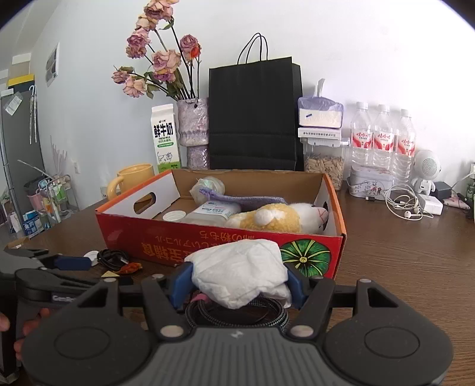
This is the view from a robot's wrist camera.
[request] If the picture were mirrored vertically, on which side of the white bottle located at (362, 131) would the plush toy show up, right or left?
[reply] left
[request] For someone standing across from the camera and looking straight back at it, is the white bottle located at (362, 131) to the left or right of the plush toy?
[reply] left
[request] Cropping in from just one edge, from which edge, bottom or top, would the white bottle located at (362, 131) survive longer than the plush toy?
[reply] bottom
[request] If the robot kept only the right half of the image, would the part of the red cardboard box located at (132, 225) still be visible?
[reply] no
